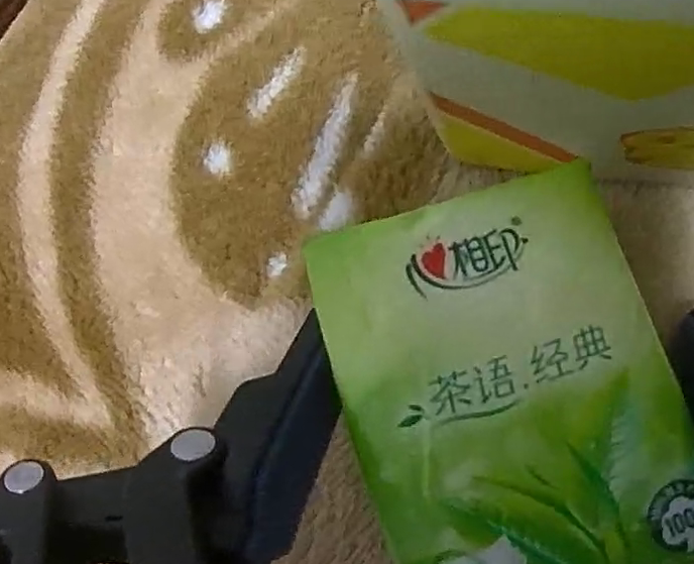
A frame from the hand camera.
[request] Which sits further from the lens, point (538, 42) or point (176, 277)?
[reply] point (176, 277)
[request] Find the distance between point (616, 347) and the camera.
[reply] 9.6 cm
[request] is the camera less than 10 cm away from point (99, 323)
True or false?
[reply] false
